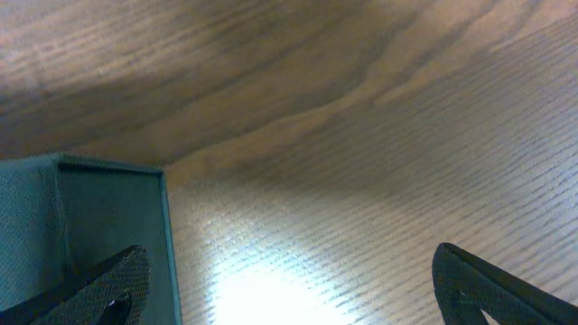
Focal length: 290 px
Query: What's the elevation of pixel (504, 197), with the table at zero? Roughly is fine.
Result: Its height is 0 millimetres.
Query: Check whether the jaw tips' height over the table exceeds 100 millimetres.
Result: no
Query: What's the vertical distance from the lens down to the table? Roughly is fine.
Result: The camera is at 166 millimetres.
